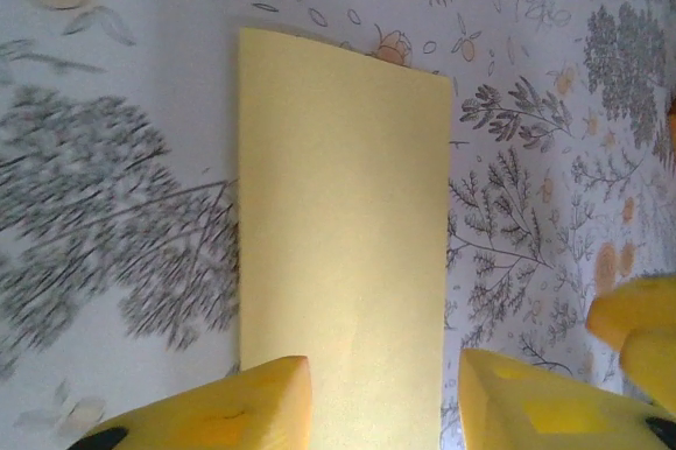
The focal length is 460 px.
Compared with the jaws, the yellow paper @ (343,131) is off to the left.
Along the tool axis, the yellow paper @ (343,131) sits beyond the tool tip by 0.085 m.
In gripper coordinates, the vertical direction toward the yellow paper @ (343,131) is up.
